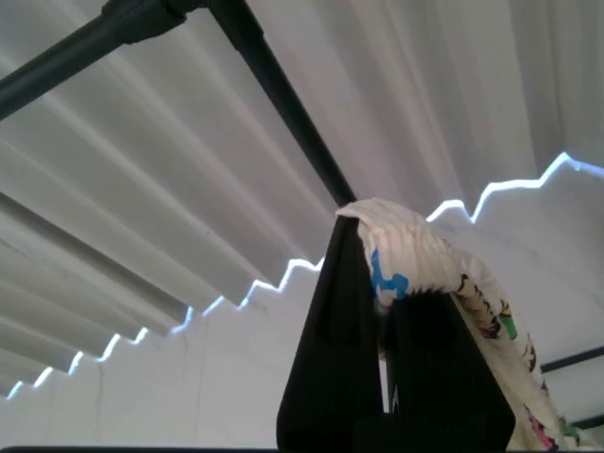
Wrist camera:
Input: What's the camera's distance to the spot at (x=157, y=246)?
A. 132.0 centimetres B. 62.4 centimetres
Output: A
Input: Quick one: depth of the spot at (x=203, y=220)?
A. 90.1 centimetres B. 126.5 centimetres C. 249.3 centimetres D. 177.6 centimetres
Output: B
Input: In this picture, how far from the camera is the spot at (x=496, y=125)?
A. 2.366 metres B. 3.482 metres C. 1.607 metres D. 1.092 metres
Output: D
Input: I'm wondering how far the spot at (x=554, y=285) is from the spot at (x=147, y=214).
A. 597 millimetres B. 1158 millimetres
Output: B
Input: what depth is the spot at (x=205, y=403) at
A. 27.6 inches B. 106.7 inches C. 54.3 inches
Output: C
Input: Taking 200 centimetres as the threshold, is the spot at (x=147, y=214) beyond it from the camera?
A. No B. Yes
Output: A
